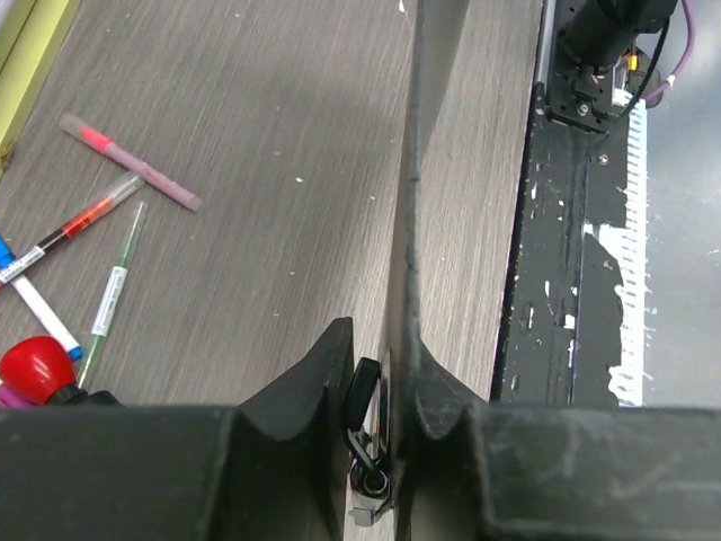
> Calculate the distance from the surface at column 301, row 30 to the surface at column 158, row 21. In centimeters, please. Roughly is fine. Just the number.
12
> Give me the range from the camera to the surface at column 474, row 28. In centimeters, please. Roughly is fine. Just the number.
50
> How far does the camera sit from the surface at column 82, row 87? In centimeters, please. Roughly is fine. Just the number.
39
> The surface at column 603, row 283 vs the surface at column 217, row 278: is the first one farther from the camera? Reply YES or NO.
YES
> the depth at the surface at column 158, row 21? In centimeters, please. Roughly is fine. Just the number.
43
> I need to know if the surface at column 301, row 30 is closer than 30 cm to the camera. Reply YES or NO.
NO
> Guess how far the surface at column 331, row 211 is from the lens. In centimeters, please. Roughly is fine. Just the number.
40
